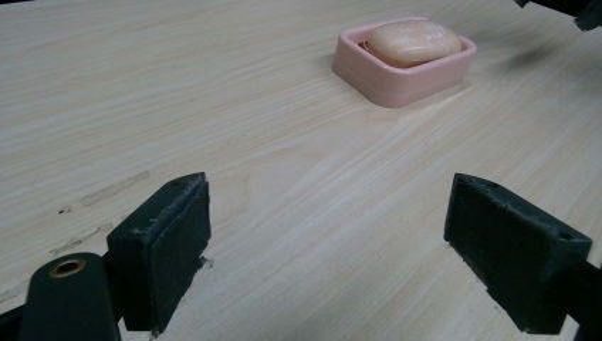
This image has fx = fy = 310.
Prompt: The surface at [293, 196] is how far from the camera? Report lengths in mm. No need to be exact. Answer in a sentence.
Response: Looking through the camera, the surface at [293, 196] is about 195 millimetres away.

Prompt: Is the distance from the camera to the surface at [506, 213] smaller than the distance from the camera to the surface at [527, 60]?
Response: Yes

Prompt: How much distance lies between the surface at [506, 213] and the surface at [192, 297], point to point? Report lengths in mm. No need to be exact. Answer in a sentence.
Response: The distance of the surface at [506, 213] from the surface at [192, 297] is about 137 millimetres.

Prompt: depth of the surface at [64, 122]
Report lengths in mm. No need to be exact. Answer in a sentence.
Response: The surface at [64, 122] has a depth from the camera of 216 millimetres.

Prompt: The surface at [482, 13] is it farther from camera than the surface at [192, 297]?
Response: Yes

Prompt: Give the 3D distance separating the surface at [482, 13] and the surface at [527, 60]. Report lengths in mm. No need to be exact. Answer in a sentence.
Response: The distance from the surface at [482, 13] to the surface at [527, 60] is 128 millimetres.

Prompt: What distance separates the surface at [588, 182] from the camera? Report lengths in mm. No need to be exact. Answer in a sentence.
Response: The distance from the camera to the surface at [588, 182] comes out to 232 millimetres.

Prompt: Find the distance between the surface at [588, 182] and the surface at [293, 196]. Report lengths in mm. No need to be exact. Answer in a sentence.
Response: Going straight from the surface at [588, 182] to the surface at [293, 196] covers 226 millimetres.

